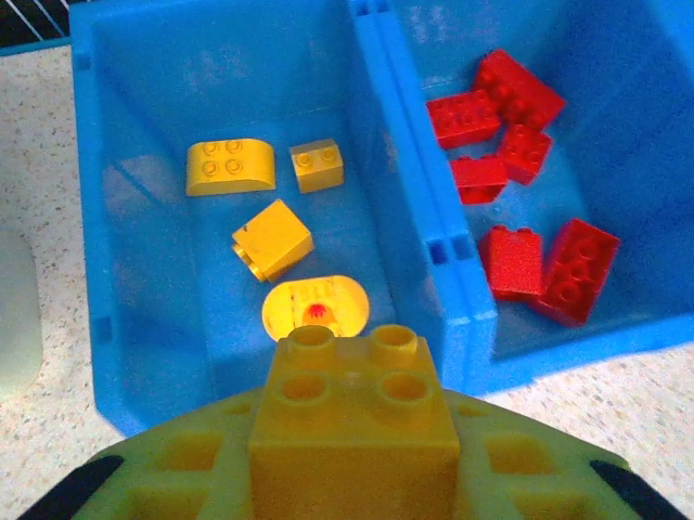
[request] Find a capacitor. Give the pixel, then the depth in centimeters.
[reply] Can't see any capacitor
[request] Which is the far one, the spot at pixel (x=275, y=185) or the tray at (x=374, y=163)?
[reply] The spot at pixel (x=275, y=185)
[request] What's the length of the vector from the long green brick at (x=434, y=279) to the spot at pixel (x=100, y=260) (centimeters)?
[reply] Can't see any long green brick
